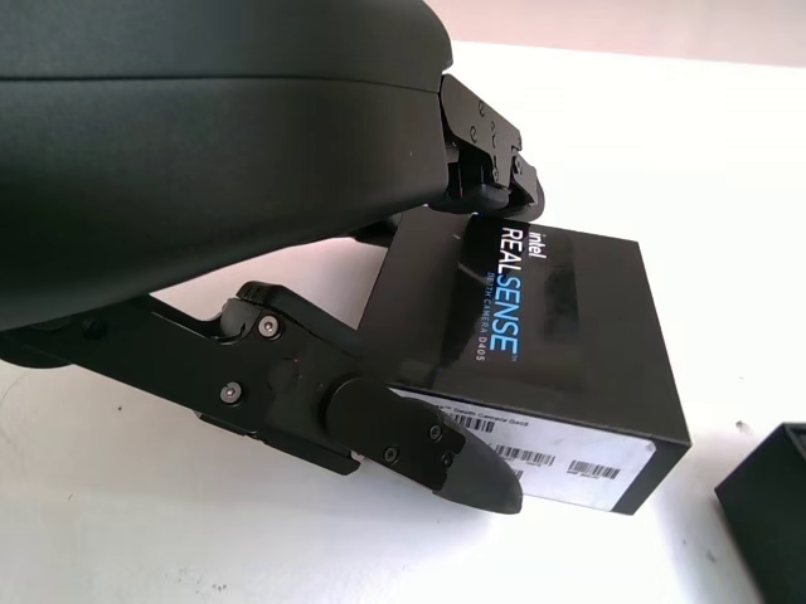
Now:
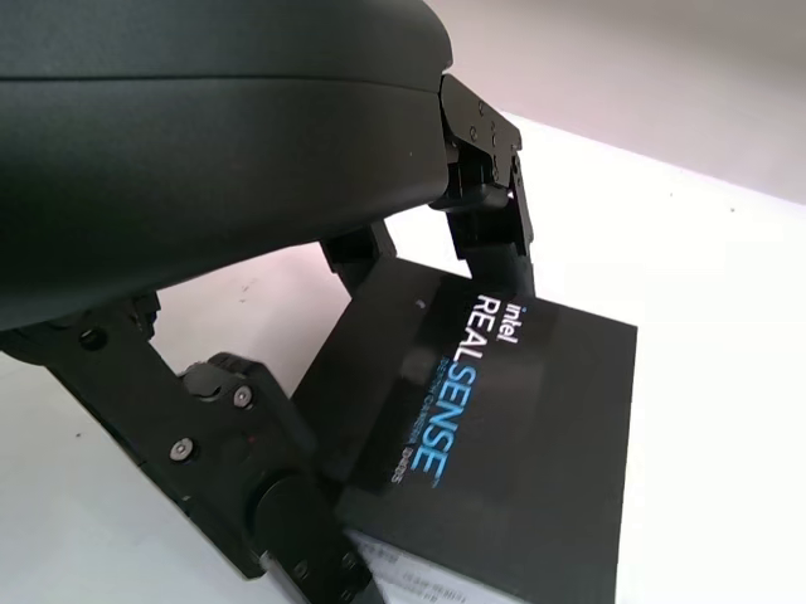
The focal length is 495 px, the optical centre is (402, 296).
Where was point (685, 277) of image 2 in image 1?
[680, 119]
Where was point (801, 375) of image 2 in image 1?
out of view
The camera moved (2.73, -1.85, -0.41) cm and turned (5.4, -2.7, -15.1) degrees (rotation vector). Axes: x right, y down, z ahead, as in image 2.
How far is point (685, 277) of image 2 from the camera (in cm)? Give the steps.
Match in image 1: (680, 119)
Lens distortion: small
With the camera's turn undone = (680, 119) rotated by (-5.4, 2.7, 15.1) degrees = (736, 246)
Disparity in x = 736 - 685 = 51 px
Pixels from centre = 736 - 402 = 334 px
Depth = (focal length · move right - pixels from centre · move ahead) / disparity = (495 · 2.73 - 334 · (-0.41)) / 51 = (1351.35 - (-136.94)) / 51 = 1488.29 / 51 = 29.2 cm
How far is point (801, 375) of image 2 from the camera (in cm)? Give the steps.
Match in image 1: out of view, so can't triangulate
Estimated depth ≈ 24.4 cm
